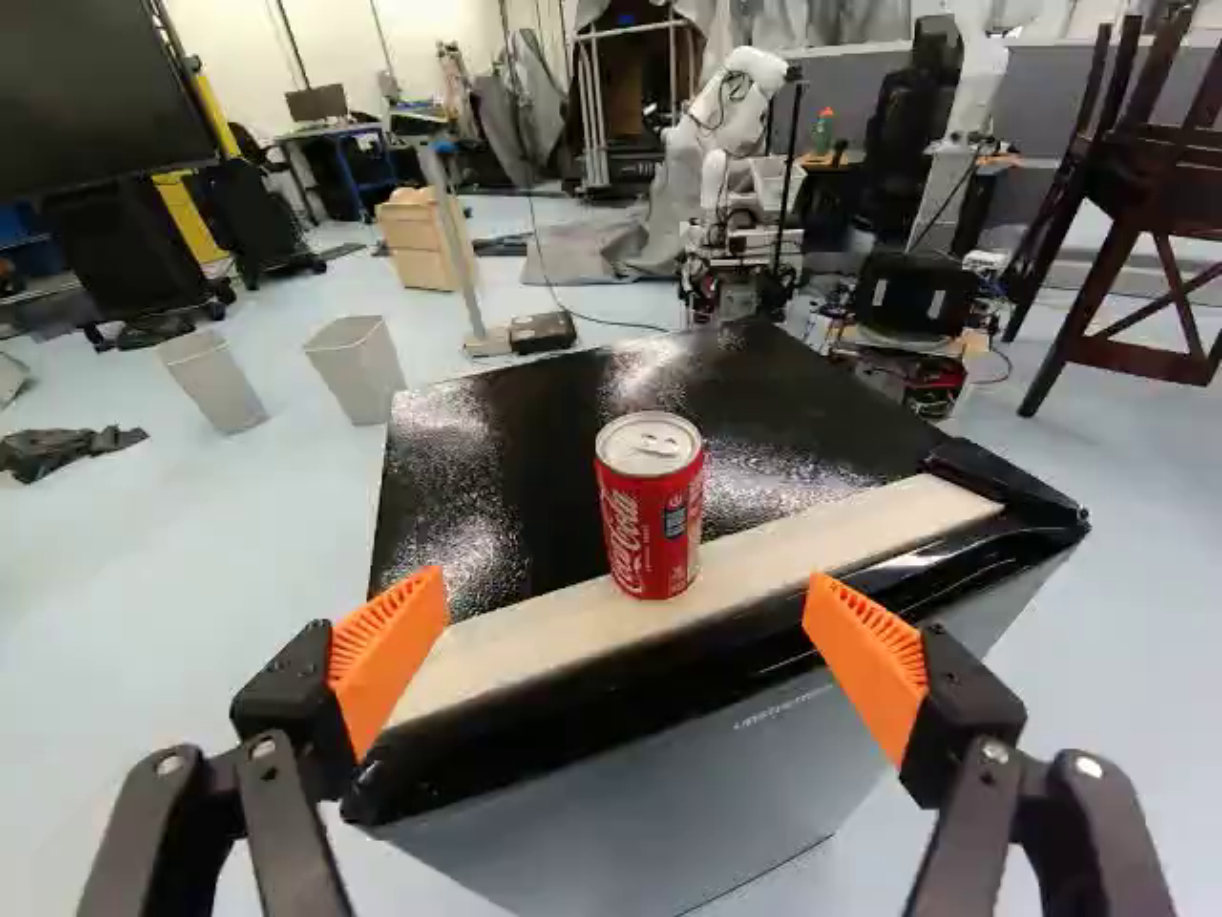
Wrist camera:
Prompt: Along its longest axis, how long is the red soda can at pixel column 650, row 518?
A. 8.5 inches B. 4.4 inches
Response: B

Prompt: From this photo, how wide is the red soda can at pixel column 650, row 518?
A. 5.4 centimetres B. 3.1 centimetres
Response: A

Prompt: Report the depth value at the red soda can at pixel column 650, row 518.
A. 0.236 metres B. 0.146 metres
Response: A

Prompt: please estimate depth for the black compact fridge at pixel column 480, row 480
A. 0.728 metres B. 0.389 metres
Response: B

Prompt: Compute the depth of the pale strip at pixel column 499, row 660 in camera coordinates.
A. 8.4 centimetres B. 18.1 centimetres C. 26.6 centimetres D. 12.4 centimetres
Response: C

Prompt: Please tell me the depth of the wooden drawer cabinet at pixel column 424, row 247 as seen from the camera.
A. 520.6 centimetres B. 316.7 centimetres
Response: B

